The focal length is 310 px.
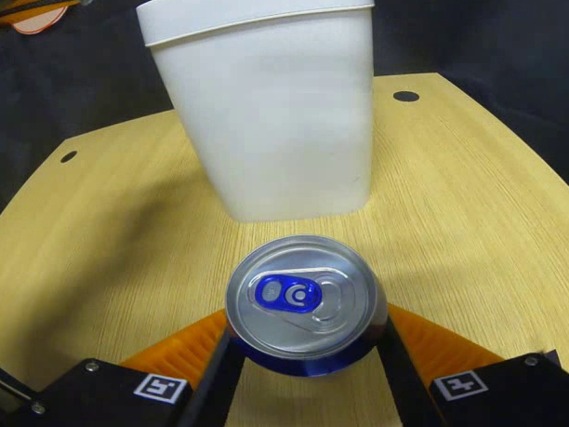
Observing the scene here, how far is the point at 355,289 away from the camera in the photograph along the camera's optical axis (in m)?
0.108

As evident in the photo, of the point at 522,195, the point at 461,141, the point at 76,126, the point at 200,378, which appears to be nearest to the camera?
the point at 200,378

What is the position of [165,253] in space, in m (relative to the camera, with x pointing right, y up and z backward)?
(-0.150, -0.060, -0.354)

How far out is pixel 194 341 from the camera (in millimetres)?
111

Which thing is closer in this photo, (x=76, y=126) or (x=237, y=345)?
(x=237, y=345)

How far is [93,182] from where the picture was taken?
553 millimetres

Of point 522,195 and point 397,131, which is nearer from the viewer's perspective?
point 522,195

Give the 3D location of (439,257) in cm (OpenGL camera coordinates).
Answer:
(15.6, -5.4, -27.2)

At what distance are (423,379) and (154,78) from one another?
0.800m

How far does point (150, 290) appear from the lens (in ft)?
1.038

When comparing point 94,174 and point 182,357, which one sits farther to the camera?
point 94,174

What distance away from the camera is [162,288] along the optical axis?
314 mm

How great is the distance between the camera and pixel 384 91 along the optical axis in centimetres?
55.5

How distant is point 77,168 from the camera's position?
625mm

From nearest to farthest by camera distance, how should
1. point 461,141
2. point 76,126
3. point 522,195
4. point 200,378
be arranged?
point 200,378, point 522,195, point 461,141, point 76,126

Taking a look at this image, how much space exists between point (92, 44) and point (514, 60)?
1026mm

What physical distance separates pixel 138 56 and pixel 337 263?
73.0 cm

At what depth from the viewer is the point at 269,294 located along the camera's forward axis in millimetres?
112

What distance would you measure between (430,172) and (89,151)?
81.9cm

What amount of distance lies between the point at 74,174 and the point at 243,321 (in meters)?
0.731

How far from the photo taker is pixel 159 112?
2.417 ft

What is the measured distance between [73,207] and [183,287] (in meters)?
0.389

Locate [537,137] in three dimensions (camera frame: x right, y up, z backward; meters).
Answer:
(0.628, 0.195, -0.516)
